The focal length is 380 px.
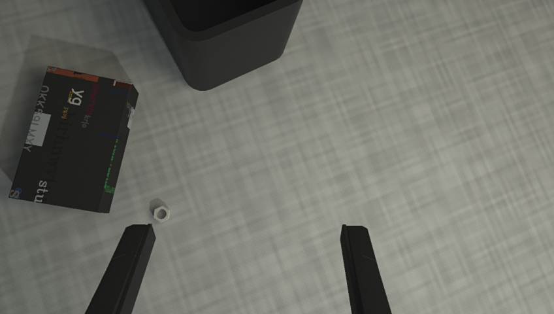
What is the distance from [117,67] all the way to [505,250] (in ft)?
1.081

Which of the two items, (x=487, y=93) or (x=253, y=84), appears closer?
(x=253, y=84)

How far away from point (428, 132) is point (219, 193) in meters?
0.173

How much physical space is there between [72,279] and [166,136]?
0.113 metres

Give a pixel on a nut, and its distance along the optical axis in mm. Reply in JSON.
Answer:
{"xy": [157, 210], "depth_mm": 258}

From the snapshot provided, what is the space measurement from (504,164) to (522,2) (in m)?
0.153

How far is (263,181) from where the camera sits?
0.278 meters

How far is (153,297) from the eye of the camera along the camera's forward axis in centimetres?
25.3

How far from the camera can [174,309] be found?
25.4 cm

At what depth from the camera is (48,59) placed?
0.882 feet

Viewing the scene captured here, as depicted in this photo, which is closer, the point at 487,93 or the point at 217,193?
the point at 217,193

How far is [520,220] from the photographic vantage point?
0.996 feet

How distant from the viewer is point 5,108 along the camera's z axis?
25.9 centimetres

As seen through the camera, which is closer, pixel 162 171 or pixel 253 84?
pixel 162 171

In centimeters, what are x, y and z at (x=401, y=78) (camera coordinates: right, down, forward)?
(10.2, -6.4, 30.9)

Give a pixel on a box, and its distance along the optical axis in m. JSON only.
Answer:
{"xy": [76, 141], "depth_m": 0.240}

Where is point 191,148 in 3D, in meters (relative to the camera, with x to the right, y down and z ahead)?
(-0.062, -0.006, 0.274)

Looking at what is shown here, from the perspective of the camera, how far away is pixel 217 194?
0.889 feet

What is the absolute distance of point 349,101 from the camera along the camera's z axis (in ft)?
0.979
